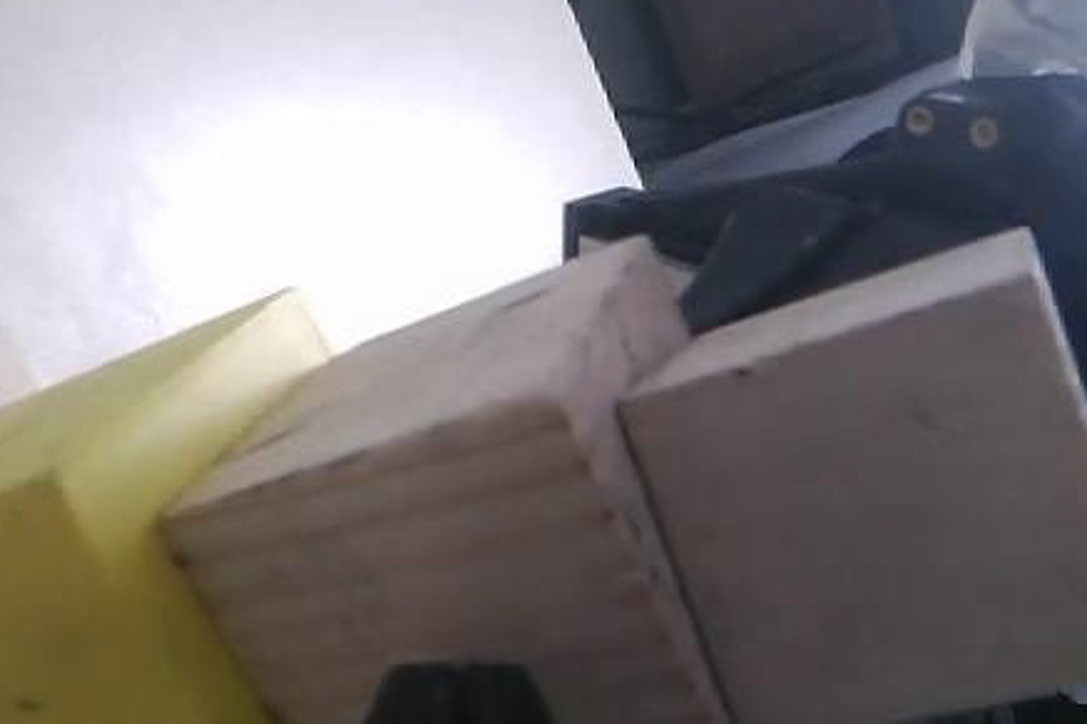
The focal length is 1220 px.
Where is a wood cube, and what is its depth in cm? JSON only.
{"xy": [441, 503], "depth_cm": 11.3}
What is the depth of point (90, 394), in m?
0.161
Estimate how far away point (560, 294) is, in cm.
13.8
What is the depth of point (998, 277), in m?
0.102
